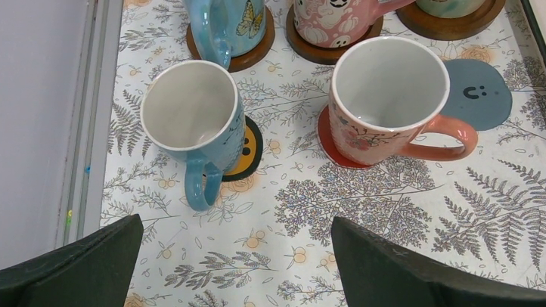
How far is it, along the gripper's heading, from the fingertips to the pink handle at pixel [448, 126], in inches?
4.1 in
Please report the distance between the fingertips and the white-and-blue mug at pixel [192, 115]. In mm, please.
207 mm
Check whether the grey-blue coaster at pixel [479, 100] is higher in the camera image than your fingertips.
Yes
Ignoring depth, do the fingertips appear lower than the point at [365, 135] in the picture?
Yes
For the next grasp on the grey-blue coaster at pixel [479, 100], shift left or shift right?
Right
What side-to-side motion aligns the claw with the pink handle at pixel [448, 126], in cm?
Right 15.7 cm
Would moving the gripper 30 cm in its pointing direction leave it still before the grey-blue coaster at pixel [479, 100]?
No
